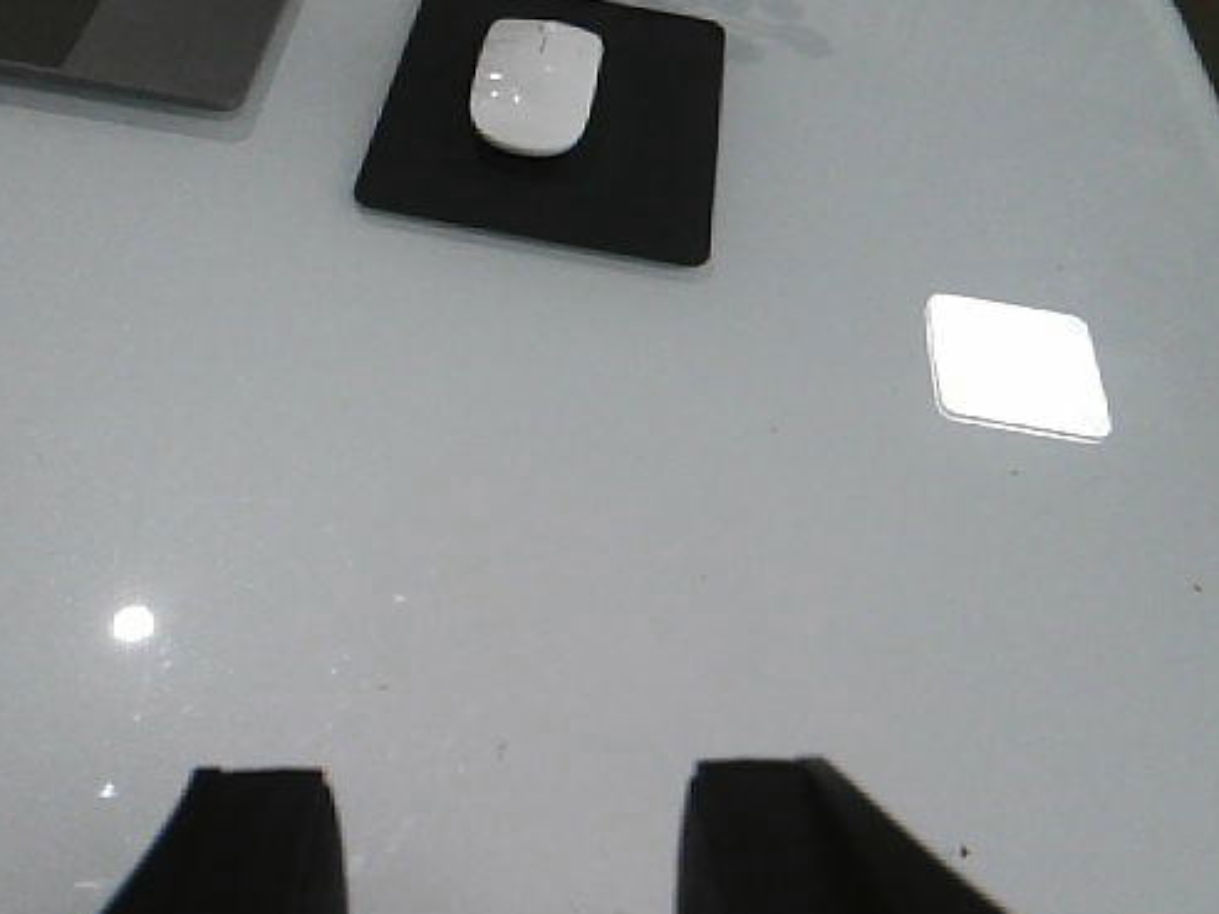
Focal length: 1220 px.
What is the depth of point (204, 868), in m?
0.096
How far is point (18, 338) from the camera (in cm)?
48.2
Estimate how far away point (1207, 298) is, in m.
0.576
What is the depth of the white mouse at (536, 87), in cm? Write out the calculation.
True size ≈ 5.6 cm
Edge pixels: (476, 74), (590, 99)
Apparent size = sqrt((590 - 476)^2 + (99 - 74)^2) = 117 px
Depth = focal length * true size / apparent size = 1220 * 5.6 / 117 = 58.4 cm
